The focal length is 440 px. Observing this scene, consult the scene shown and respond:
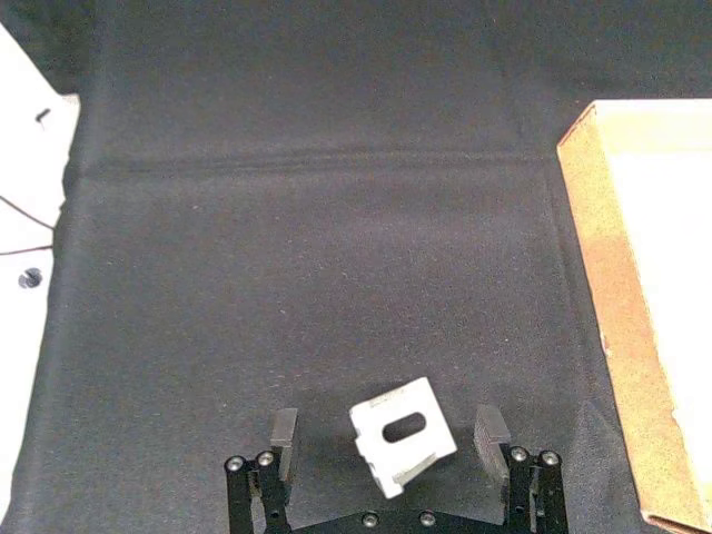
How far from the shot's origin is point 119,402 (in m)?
0.20

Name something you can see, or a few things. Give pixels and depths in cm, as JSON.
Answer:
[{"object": "angle iron", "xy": [402, 435], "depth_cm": 19.9}, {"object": "table", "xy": [278, 257], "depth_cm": 22.6}]

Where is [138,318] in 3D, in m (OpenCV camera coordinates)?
(-0.106, 0.025, 0.213)

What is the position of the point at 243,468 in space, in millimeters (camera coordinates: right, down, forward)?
(-33, 60, 130)

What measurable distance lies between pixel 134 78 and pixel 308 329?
0.18m

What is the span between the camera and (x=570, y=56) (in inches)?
11.16

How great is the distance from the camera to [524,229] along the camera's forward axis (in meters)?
0.24

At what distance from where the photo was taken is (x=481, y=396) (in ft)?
0.69

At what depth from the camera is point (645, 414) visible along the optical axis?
0.19 meters

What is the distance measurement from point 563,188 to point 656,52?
13.4 cm

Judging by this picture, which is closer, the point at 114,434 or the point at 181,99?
the point at 114,434

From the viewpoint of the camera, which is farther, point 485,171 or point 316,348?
point 485,171

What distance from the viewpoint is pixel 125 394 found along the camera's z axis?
202mm

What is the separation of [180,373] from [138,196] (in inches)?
3.85

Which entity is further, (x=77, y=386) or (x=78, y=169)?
(x=78, y=169)

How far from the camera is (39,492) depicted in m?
0.19

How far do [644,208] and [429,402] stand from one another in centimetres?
16.9

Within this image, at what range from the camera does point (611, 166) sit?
21.1cm
